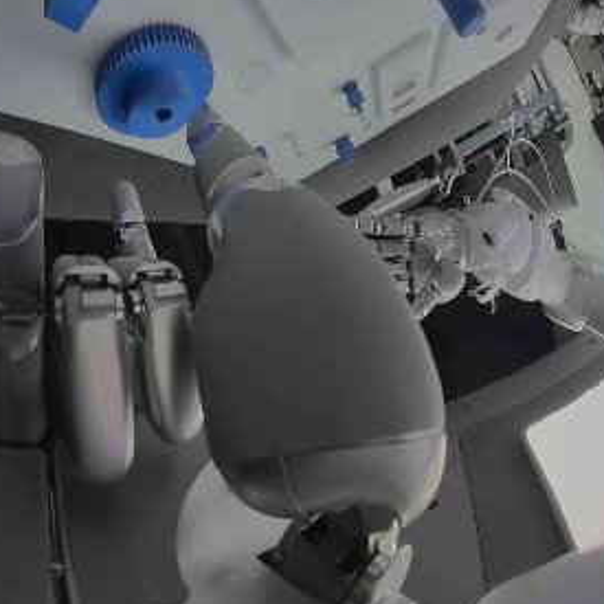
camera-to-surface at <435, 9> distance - 16.1 cm
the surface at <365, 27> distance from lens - 14.1 cm
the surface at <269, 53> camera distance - 13.7 cm
